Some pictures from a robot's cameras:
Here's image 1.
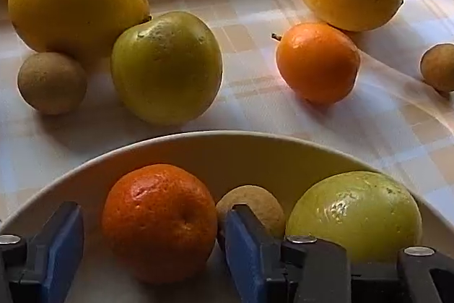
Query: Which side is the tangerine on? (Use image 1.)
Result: right
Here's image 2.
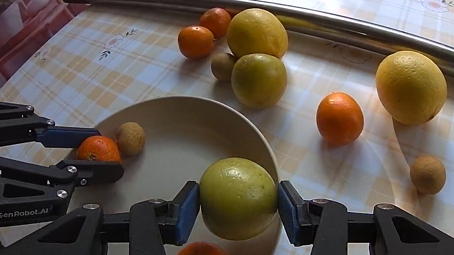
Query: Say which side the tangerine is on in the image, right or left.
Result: right
